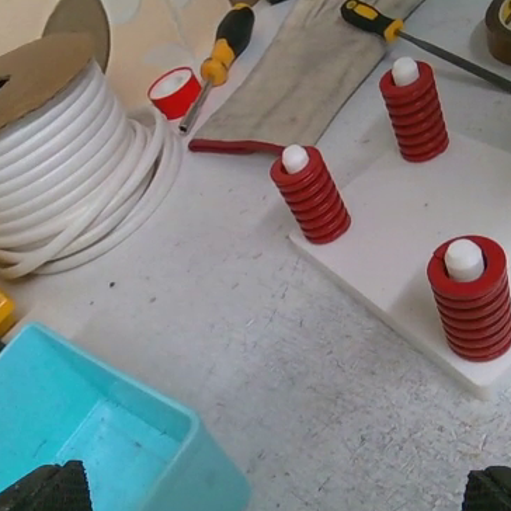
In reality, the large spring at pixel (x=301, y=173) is 1.1 in wide.
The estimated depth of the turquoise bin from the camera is 12.2 in.
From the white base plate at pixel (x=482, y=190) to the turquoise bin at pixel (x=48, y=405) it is 10.7 in.
